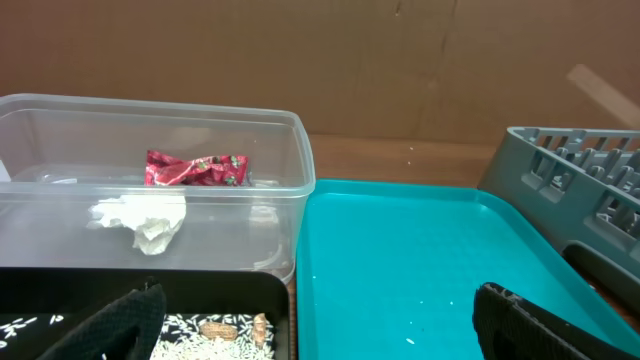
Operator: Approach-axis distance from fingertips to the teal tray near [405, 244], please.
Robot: 0.233m
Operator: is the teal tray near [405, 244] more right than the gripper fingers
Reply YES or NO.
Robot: YES
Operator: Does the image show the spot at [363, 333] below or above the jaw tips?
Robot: below
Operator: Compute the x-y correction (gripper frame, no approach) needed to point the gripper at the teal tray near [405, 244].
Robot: right by 0.098m / down by 0.158m
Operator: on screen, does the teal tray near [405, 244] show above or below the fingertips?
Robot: above
